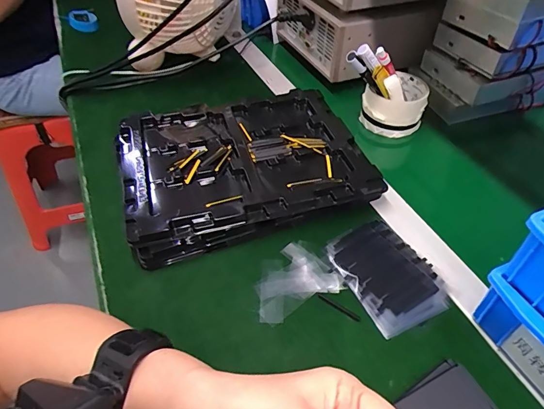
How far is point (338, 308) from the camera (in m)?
0.351
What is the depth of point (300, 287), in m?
0.368
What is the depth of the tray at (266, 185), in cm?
45.4
